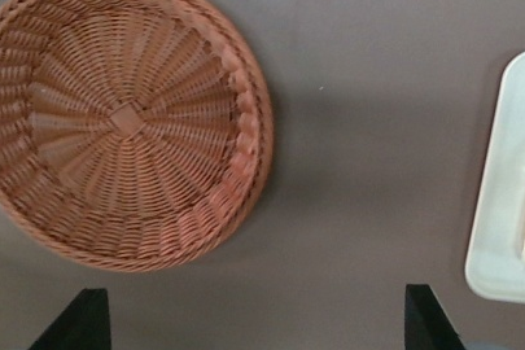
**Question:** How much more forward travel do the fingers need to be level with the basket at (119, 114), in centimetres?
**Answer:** 35.1

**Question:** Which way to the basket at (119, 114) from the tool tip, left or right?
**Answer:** left

